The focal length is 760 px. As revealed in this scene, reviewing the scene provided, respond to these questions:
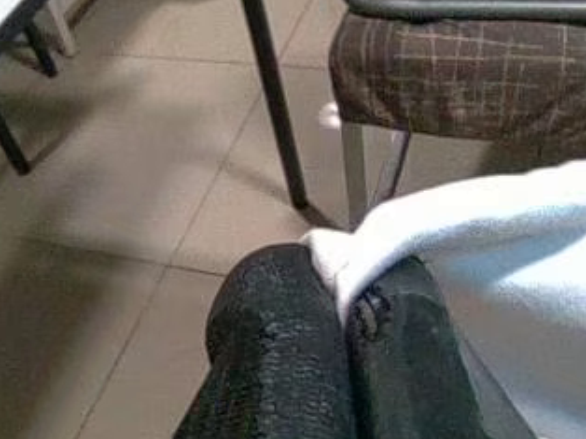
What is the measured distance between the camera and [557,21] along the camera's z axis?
2.997ft

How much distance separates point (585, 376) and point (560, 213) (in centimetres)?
2.4

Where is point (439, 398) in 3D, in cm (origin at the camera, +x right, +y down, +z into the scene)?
(1.2, 1.5, 6.2)

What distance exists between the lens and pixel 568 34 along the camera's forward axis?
0.901 metres

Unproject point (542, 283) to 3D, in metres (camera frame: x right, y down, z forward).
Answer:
(0.030, 0.008, 0.092)

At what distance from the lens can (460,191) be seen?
86 mm

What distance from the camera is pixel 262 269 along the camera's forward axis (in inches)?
3.17

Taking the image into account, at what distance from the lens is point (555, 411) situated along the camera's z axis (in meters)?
0.100

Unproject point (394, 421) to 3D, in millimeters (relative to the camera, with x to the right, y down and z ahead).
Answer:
(8, 16, 61)

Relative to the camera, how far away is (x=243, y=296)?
0.249 feet

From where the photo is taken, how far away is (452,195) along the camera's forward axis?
3.36 inches

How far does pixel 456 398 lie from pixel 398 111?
3.134ft

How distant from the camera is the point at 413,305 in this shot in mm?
74

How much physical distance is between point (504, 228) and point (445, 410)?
0.100 feet

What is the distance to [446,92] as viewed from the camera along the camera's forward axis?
3.129ft
